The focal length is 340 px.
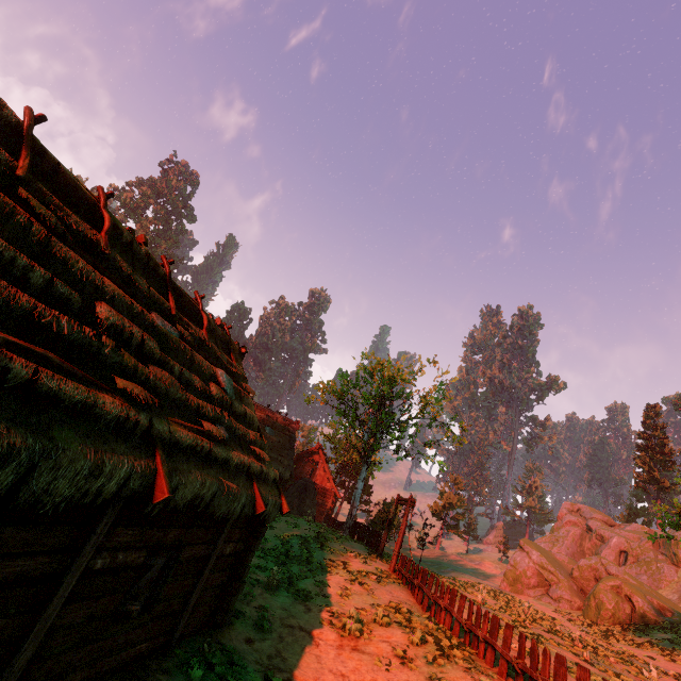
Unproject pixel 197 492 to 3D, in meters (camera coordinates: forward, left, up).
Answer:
(6.70, 2.81, -2.98)

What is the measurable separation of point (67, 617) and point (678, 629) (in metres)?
36.6

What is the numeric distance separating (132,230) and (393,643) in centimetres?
1381

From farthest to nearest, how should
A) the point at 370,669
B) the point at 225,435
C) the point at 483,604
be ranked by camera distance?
the point at 483,604
the point at 370,669
the point at 225,435

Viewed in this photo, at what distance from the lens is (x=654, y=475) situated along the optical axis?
43.0 metres

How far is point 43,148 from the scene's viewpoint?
626 cm

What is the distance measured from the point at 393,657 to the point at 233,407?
27.3 ft

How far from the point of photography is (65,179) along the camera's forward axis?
6.61 m

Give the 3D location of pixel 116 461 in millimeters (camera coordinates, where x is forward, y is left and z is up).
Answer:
(4809, 3163, -1706)

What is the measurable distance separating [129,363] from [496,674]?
39.8 feet

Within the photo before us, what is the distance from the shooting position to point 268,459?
10641 millimetres

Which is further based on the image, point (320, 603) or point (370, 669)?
point (320, 603)

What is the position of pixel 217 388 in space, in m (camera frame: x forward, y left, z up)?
(9.38, 3.38, -1.33)

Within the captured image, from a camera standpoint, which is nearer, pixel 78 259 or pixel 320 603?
pixel 78 259

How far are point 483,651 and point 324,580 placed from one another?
7.12 meters

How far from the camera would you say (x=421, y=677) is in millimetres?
8711

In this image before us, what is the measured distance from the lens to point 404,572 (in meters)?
16.2

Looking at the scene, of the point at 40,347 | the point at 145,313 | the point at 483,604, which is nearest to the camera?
the point at 40,347

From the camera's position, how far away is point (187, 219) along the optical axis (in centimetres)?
7738

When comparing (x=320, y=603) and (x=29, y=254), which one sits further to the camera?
(x=320, y=603)

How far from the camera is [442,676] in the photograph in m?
8.75

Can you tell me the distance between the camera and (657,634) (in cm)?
2319

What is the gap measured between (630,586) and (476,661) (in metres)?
28.1
